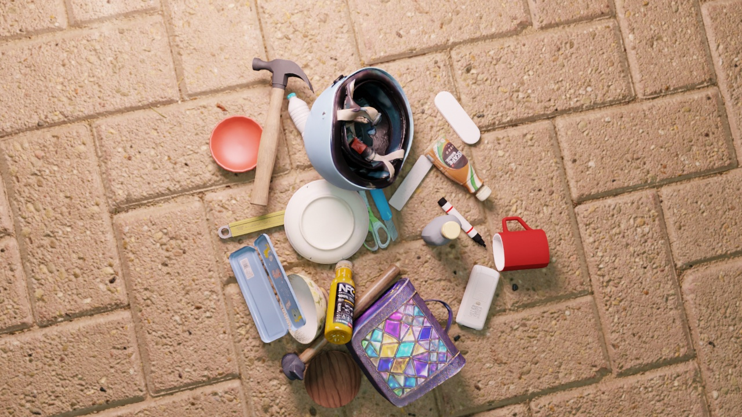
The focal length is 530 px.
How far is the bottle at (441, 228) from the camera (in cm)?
109.4
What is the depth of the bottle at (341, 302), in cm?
107.7
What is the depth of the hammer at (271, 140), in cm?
110.5
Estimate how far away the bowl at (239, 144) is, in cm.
113.8
